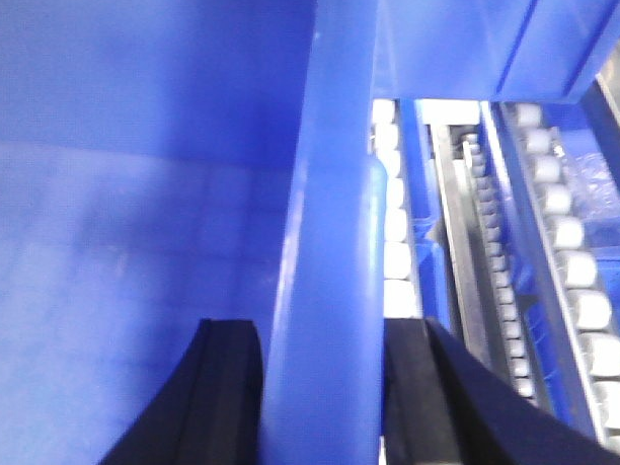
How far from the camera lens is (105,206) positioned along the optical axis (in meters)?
0.293

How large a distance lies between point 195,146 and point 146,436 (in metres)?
0.231

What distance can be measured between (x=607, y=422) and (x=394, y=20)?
0.347 m

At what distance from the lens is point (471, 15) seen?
1.387 ft

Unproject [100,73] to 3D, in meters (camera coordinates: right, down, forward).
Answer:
(-0.101, -0.077, 0.240)

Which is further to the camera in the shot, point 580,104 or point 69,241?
point 580,104

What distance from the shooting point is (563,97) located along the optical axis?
19.48 inches

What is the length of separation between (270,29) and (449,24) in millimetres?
277

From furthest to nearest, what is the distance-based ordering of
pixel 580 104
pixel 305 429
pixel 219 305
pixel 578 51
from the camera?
1. pixel 580 104
2. pixel 578 51
3. pixel 219 305
4. pixel 305 429

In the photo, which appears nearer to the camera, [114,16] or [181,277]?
[114,16]

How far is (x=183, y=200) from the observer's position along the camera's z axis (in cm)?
29.6

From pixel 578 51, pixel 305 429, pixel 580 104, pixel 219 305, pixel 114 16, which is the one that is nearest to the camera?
pixel 305 429

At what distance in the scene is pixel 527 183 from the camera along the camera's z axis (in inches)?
18.32

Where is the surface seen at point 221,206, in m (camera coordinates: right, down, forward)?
(-0.053, -0.016, 0.296)

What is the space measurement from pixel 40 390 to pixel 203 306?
0.289 ft

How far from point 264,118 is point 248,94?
0.019m

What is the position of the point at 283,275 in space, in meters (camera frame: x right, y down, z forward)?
(-0.006, 0.009, 0.102)

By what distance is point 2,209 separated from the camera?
293mm

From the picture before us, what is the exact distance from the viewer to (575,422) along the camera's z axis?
1.162ft

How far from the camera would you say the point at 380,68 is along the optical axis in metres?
0.466

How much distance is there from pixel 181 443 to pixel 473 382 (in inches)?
1.91

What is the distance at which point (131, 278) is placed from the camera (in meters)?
0.275
